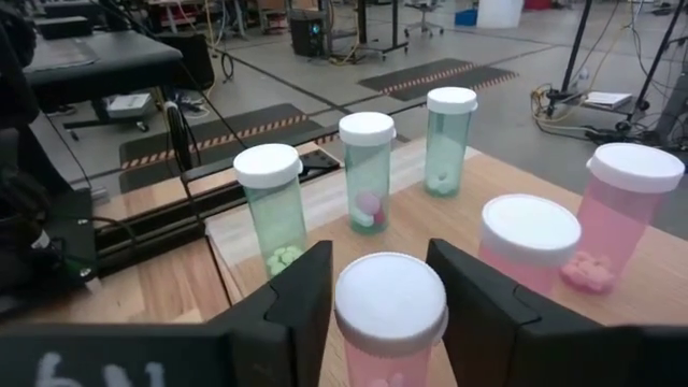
### Is the robot hand farther right than the white cap near (x=531, y=227)?
Nope

### For a robot that picked up the pink bottle near (x=390, y=297), which way would it carry it to reach the white cap near (x=531, y=227), left or right in the frame?
Right

### In the wrist camera image, which vertical direction is the pink bottle near (x=390, y=297) from the white cap near (x=531, y=227)? Reply with down or up.
Down

### Keeping the small bottle near (x=453, y=101) fixed, does the gripper need to slide rightward to come in line with it?
Yep

